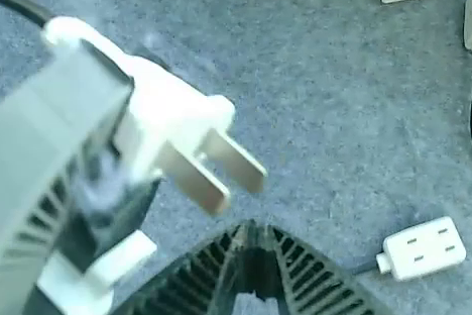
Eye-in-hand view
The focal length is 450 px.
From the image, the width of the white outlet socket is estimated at 3.2 centimetres.
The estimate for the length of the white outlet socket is 5.8 centimetres.
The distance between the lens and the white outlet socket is 30.6 centimetres.
